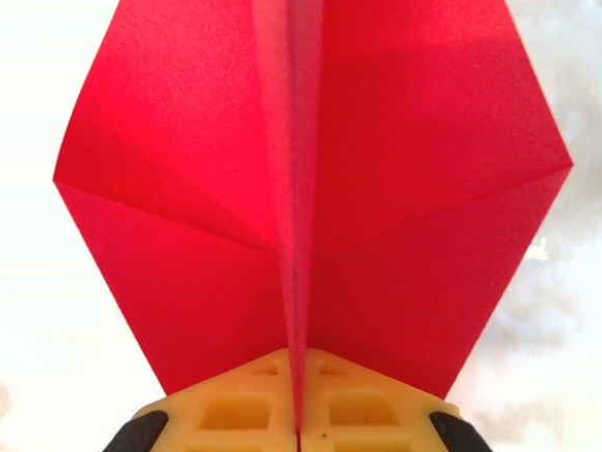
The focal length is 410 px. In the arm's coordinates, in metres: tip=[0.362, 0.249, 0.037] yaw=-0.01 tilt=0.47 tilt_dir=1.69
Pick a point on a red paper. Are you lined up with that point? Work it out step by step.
Red paper: pixel (370, 236)
Where the gripper would land: (306, 334)
Gap right in the image: about 0.016 m
Gap up in the image: about 0.031 m
Image right, in the arm's axes = (cos(yaw), sin(yaw)) = (cos(-0.01), sin(-0.01)) = (1.000, -0.010)
Image up, in the arm's axes = (-sin(yaw), cos(yaw)) = (0.010, 1.000)
Move = gap right * image right + gap up * image up = 0.016 * (1.000, -0.010) + 0.031 * (0.010, 1.000) = (0.016, 0.031) m
New position = tip + move = (0.362, 0.249) + (0.016, 0.031) = (0.378, 0.280) m
Length of the move = sqrt(0.016^2 + 0.031^2) = 0.035 m
Lined up (within 0.02 m)? 0.035 >= 0.02, so no
